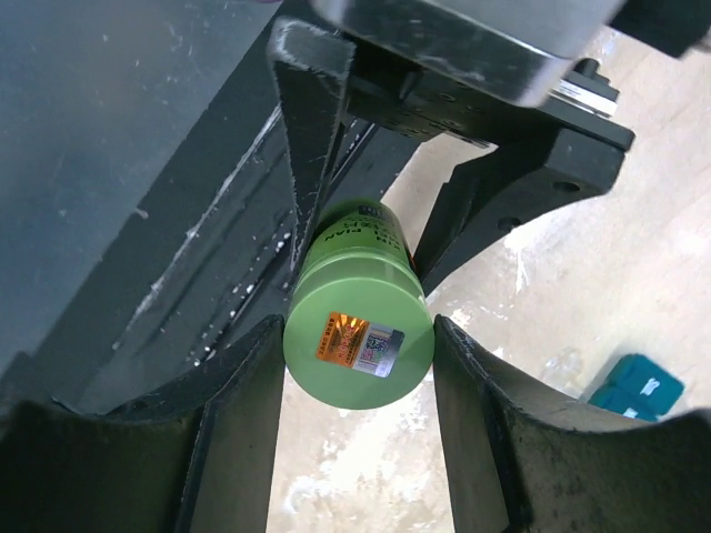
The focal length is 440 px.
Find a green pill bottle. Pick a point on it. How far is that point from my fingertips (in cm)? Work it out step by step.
Where the fingertips would meet: pixel (360, 325), depth ≈ 14.9 cm
Green pill bottle: pixel (359, 333), depth ≈ 13.9 cm
Ahead = object depth − fingertip depth = 13.9 − 14.9 = -1.0 cm
Right of the fingertips ≈ 0.0 cm
Down from the fingertips ≈ 0.1 cm
Distance = √(ahead² + right² + down²) = √((-1.0)² + 0.0² + 0.1²) = 1.0 cm
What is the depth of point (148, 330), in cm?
33.7
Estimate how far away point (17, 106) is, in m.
0.34
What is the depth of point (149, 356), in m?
0.34
